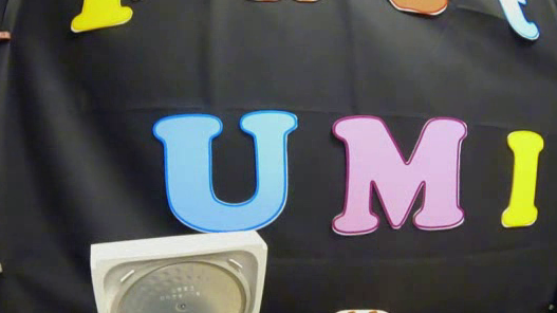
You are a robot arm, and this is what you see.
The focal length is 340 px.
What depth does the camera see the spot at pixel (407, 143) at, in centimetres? 75.0
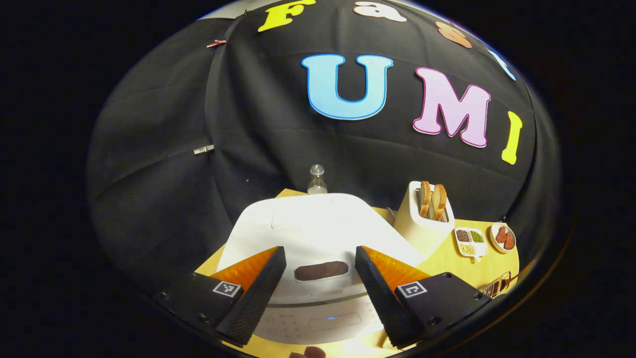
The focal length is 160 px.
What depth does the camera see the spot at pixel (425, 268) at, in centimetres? 30.8
